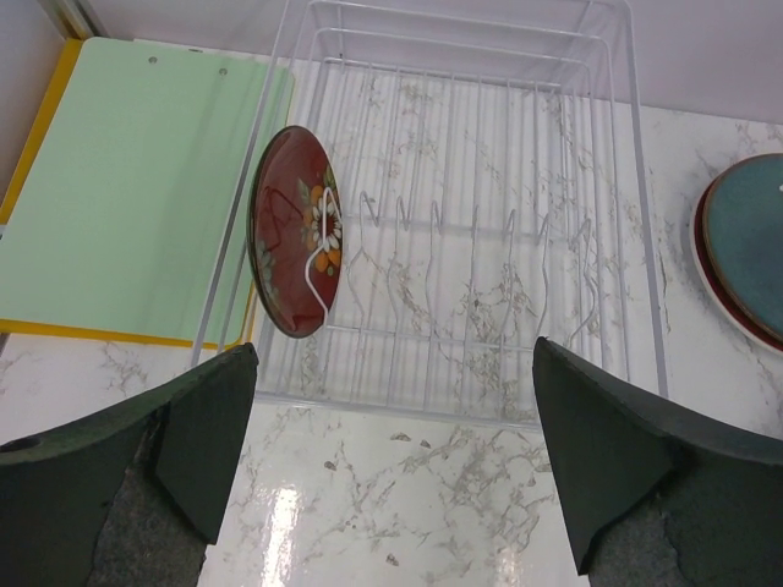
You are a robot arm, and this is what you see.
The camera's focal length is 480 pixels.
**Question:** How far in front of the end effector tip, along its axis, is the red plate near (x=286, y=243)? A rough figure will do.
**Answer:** ~18 centimeters.

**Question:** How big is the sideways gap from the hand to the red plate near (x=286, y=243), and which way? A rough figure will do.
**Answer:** 8 centimeters left.

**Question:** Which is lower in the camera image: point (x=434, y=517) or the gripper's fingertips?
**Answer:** Point (x=434, y=517).

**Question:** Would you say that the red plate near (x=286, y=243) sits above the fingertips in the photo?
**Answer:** Yes.

